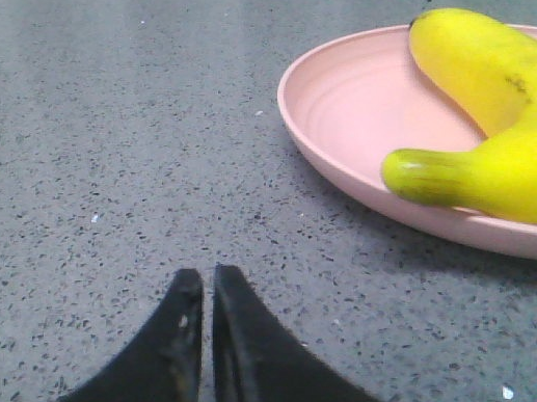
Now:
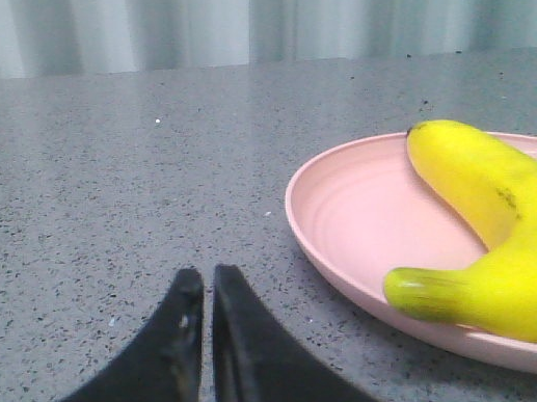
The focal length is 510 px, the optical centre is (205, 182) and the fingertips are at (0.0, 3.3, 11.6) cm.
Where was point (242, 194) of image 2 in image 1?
[232, 94]
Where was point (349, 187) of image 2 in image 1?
[346, 83]
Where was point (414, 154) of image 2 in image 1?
[417, 46]
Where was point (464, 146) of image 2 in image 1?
[470, 34]
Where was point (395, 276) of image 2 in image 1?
[395, 158]
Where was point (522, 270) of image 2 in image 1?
[531, 151]
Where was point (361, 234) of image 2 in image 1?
[357, 129]
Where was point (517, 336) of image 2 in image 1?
[518, 218]
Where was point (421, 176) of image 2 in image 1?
[422, 70]
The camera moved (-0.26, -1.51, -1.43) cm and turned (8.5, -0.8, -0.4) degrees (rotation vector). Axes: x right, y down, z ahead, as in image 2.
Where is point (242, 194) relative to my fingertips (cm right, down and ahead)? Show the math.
Same point in image 1: (232, 94)
Lens distortion: small
With the camera's turn undone = (232, 94) rotated by (-8.5, 0.8, 0.4) degrees = (239, 171)
Parallax in y = 171 - 194 = -23 px
Pixels from centre = 171 - 182 = -11 px
Depth = (focal length * move down - pixels from centre * move ahead) / parallax = (510 * (-1.51) - (-11) * (-1.43)) / (-23) = (-770.1 - 15.73) / (-23) = -785.83 / (-23) = 34.2 cm
Right of the camera = (x - centre x) * depth / focal length = (242 - 205) * 34.2 / 510 = 2.5 cm
Down from the camera = (y - centre y) * depth / focal length = (194 - 182) * 34.2 / 510 = 0.8 cm
From the fingertips = (right, down, depth) - fingertips = (2.5, 0.8, 34.2) - (0.0, 3.3, 11.6) = (2.5, -2.5, 22.6) cm
If I closed now, would that point be between the fingertips? no
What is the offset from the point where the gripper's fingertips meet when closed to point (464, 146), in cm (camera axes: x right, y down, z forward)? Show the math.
Same point in image 1: (470, 34)
Lens distortion: small
With the camera's turn undone = (470, 34) rotated by (-8.5, 0.8, 0.4) degrees = (472, 114)
Parallax in y = 114 - 146 = -32 px
Pixels from centre = 114 - 182 = -68 px
Depth = (focal length * move down - pixels from centre * move ahead) / parallax = (510 * (-1.51) - (-68) * (-1.43)) / (-32) = (-770.1 - 97.24) / (-32) = -867.34 / (-32) = 27.1 cm
Right of the camera ≈ 13.6 cm
Down from the camera ≈ -1.9 cm
From the fingertips = (right, down, depth) - fingertips = (13.6, -1.9, 27.1) - (0.0, 3.3, 11.6) = (13.6, -5.2, 15.5) cm
If I closed now, would that point be between the fingertips? no
